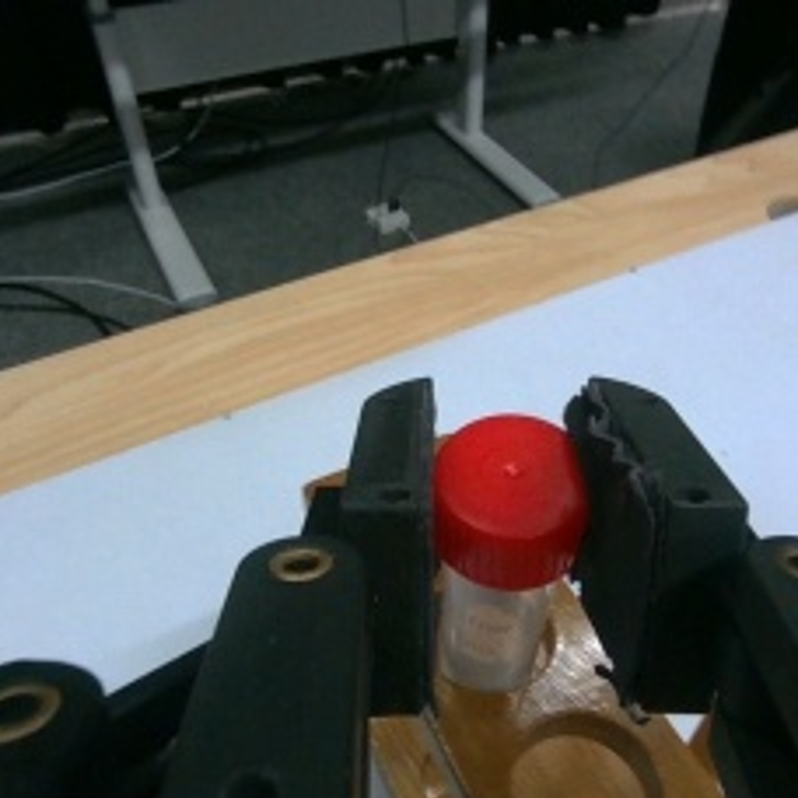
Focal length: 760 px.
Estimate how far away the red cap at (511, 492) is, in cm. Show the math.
True span ≈ 2.2 cm
Edge pixels: (511, 418), (511, 589)
Apparent span = 589 - 418 = 171 px
Depth = focal length * true span / apparent span = 760 * 2.2 / 171 = 9.8 cm
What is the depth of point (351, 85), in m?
2.059
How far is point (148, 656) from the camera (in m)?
0.218
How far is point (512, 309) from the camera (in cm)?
37.0
